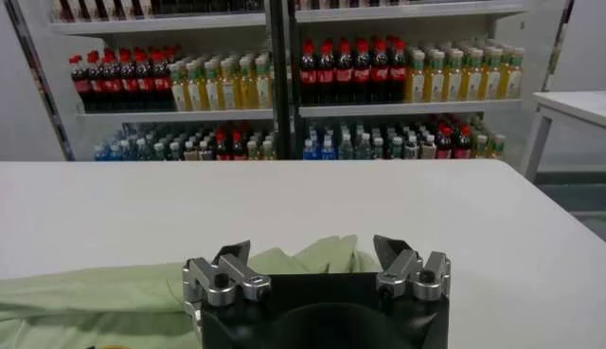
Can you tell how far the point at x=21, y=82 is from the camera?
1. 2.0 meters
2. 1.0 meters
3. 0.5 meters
1

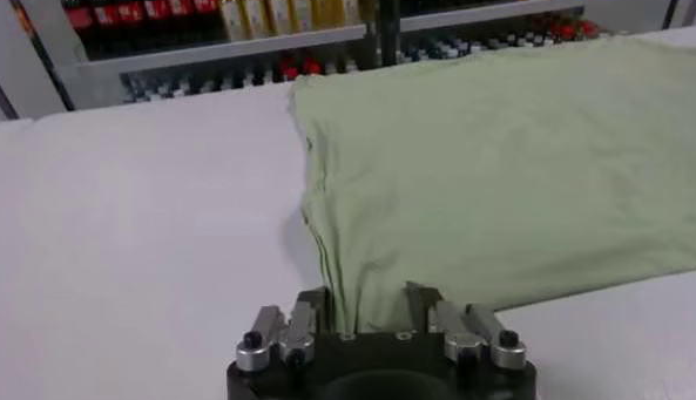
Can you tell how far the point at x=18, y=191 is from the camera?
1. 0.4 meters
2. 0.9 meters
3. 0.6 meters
1

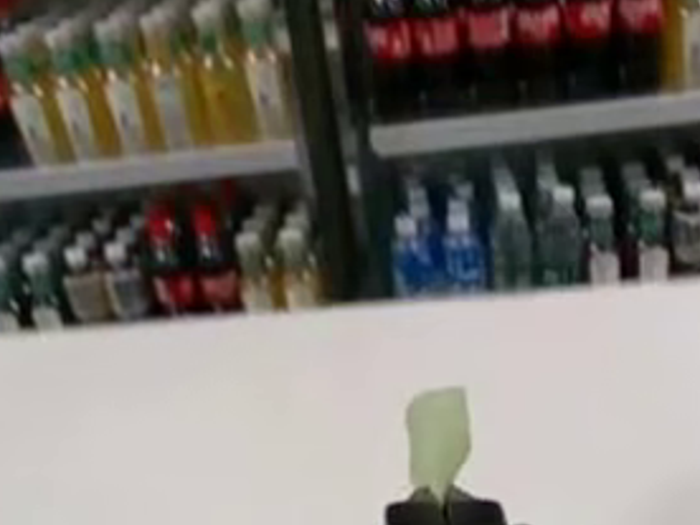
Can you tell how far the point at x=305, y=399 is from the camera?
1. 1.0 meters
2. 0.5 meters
2

